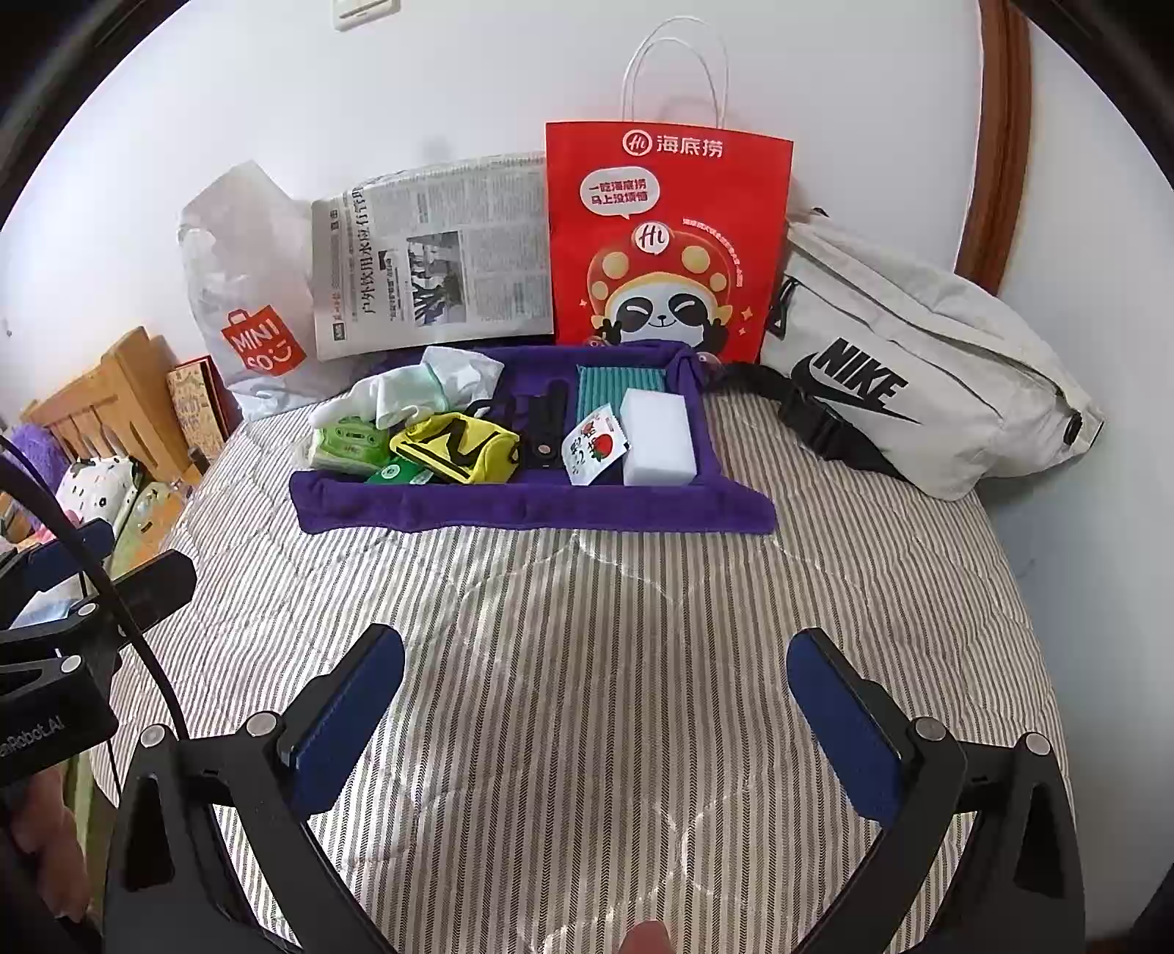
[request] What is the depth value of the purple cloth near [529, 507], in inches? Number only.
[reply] 13.2
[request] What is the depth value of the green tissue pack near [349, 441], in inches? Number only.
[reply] 13.9
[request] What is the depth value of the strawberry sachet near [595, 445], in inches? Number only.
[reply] 14.2
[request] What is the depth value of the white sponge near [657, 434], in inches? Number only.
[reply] 13.6
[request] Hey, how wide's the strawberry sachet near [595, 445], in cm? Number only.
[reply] 5.9
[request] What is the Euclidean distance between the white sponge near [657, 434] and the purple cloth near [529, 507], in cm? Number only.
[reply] 11.4
